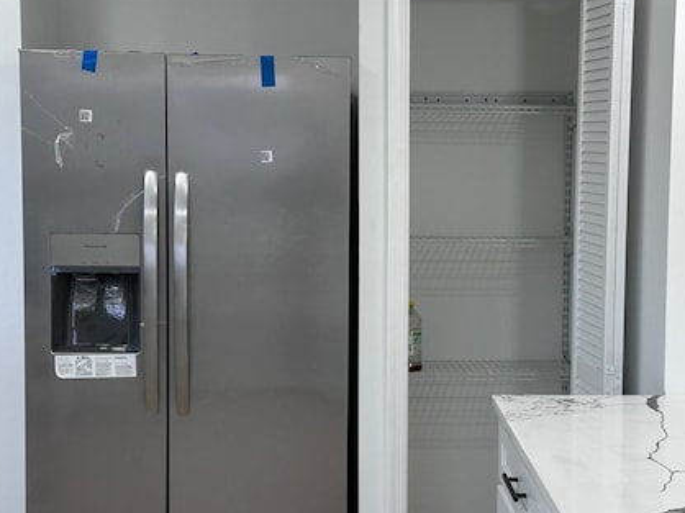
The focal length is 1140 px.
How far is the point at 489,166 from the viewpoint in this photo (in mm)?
4022

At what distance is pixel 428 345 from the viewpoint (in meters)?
4.09

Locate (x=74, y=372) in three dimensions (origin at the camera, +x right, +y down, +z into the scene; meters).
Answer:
(-0.75, 0.33, 3.23)

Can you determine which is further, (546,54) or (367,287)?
(546,54)

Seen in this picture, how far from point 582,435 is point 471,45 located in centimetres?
194

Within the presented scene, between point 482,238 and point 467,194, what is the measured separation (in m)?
0.17

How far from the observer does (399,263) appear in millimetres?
3311

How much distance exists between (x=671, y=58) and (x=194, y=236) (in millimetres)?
1370

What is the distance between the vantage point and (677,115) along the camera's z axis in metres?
2.82

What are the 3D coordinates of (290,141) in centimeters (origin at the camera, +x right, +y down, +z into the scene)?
(-15, -32, 324)

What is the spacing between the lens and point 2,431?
11.4ft

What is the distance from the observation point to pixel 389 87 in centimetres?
327

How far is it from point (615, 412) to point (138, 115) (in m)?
1.53

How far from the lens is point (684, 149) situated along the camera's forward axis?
2829 mm

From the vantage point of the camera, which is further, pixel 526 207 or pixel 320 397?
pixel 526 207

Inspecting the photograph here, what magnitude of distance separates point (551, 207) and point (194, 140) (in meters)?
1.42

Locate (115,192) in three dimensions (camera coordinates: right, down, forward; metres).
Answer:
(-0.63, -0.18, 3.20)

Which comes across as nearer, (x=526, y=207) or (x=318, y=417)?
(x=318, y=417)

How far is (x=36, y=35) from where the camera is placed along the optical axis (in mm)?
3619

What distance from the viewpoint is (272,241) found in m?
3.25

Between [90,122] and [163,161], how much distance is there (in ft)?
0.74
